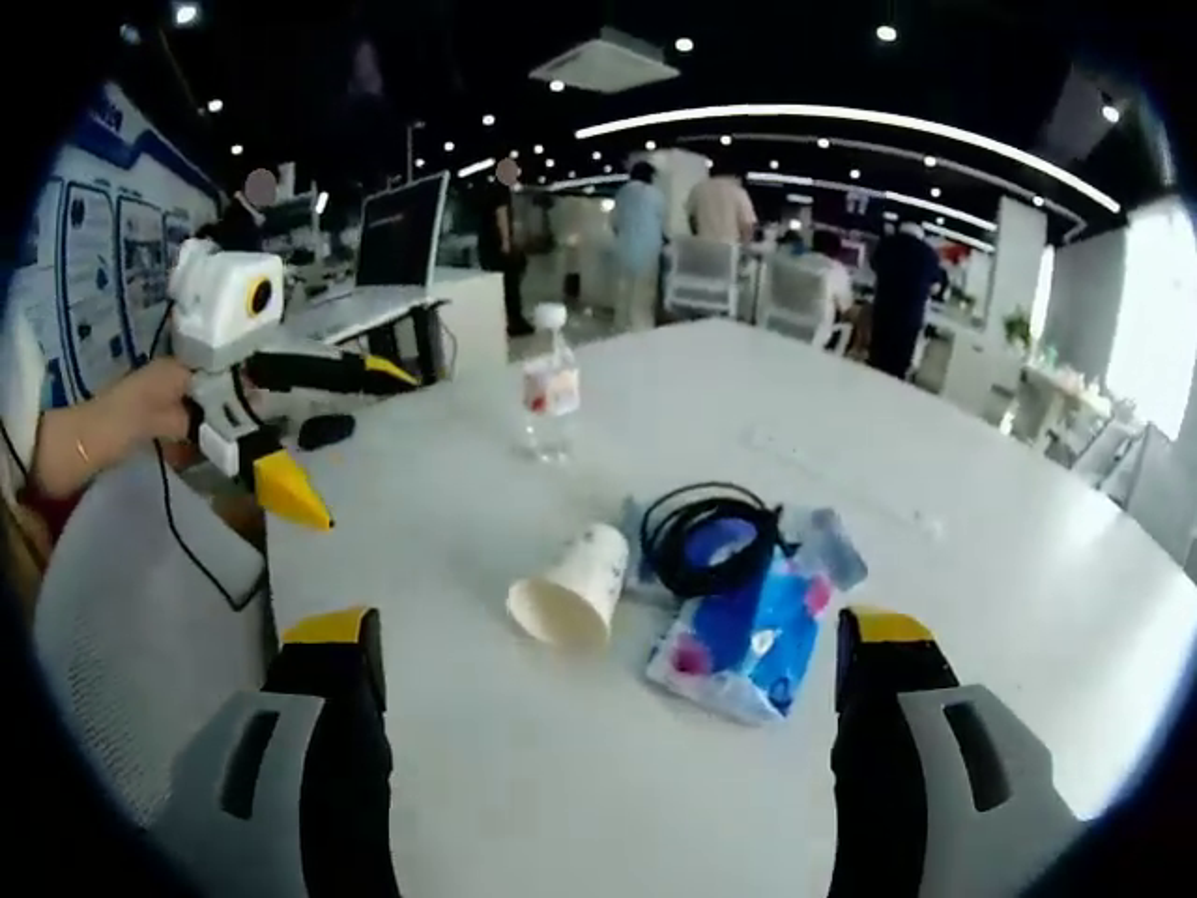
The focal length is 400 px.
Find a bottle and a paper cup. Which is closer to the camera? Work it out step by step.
Bottle: pixel (550, 375), depth ≈ 39.4 cm
Paper cup: pixel (563, 607), depth ≈ 24.0 cm
Compare the depths: 24.0 < 39.4
Closer to the camera: paper cup
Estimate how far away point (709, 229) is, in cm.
257.9
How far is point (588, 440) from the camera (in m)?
0.494
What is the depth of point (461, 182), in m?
4.107
